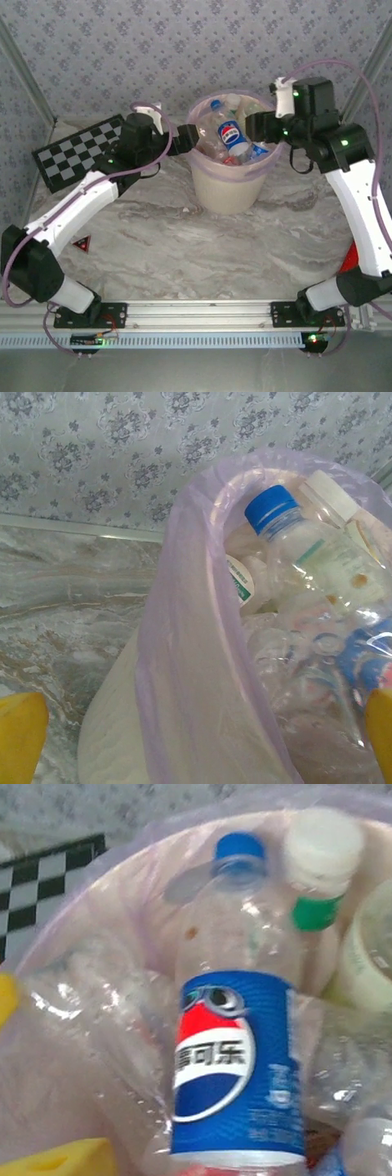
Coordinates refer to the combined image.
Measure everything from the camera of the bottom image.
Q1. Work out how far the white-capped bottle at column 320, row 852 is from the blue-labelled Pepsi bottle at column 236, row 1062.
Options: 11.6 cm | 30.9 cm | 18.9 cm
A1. 11.6 cm

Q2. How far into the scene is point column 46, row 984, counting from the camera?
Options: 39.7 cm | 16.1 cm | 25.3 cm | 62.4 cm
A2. 25.3 cm

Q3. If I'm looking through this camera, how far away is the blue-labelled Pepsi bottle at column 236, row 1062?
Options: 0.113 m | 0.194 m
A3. 0.194 m

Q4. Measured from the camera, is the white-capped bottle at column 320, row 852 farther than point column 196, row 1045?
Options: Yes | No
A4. Yes

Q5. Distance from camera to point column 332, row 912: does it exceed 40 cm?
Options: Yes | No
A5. No

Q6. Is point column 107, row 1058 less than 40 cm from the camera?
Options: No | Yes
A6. Yes

